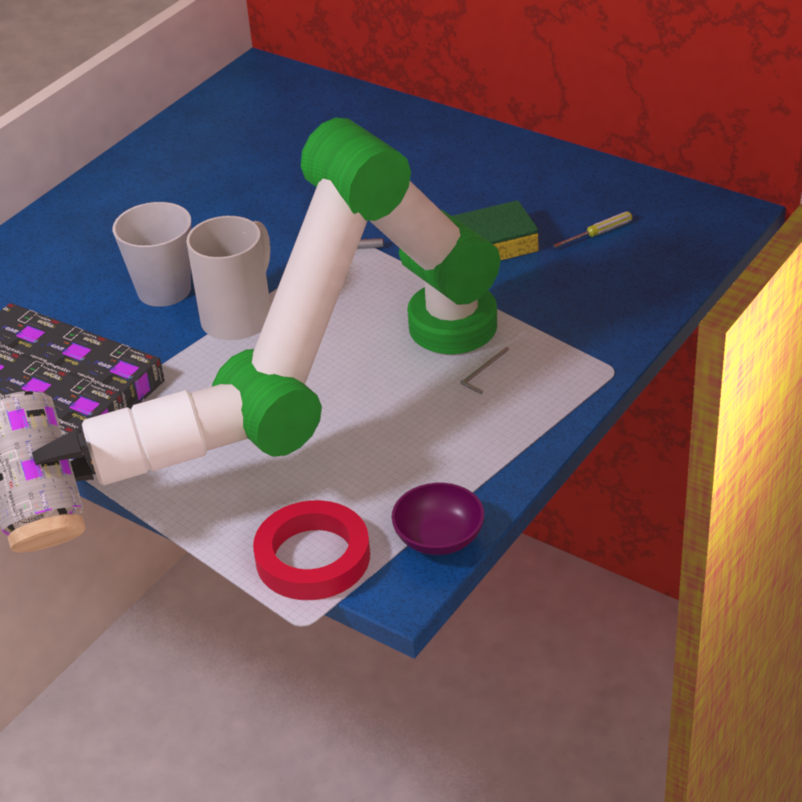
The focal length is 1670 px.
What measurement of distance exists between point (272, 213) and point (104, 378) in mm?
390

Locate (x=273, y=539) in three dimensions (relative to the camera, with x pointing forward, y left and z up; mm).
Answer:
(1636, 125, -136)

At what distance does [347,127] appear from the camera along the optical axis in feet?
5.488

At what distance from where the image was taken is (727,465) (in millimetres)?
1202

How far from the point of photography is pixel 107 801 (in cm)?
237.7

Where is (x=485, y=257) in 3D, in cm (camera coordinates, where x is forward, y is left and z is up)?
(181.1, -9.2, 15.5)

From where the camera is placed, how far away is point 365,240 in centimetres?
202.6

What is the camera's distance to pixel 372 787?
2.368 metres

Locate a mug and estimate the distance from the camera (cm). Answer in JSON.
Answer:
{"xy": [230, 278], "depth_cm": 185.5}

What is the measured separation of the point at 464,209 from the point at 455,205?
0.015 metres

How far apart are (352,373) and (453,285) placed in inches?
6.09

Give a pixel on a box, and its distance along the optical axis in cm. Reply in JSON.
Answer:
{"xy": [72, 367], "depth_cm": 183.6}

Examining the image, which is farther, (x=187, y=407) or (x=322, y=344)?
(x=322, y=344)

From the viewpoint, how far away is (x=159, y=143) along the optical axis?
224.9cm

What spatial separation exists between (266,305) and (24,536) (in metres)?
0.462

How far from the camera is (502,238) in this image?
197.8 centimetres

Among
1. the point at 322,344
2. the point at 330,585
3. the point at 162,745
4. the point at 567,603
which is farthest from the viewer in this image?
the point at 567,603

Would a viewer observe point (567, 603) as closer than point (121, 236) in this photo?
No

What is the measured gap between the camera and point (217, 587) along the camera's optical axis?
2.681 metres
